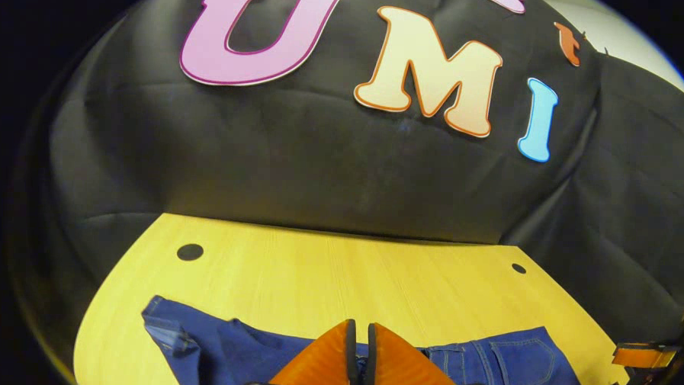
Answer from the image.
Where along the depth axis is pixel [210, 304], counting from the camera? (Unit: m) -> Somewhere near 0.285 meters.
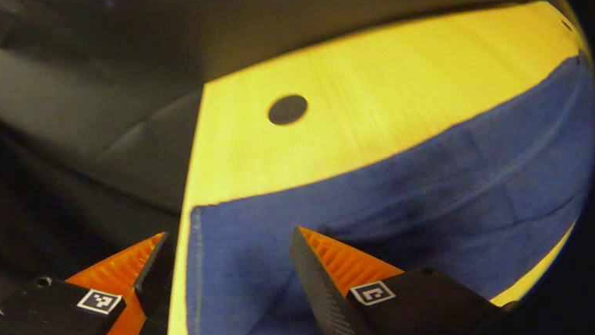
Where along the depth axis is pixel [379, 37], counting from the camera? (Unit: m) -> Somewhere near 0.322 meters.
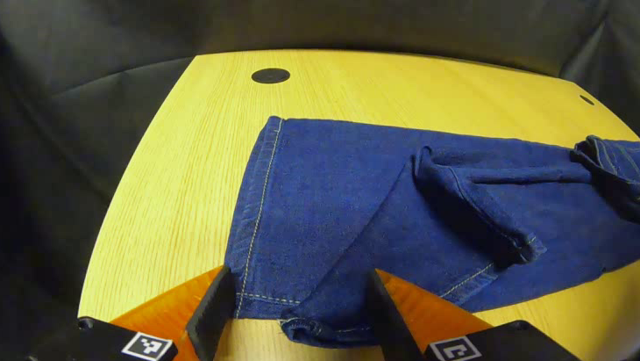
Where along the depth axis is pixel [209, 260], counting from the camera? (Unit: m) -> Somewhere near 0.164 meters.
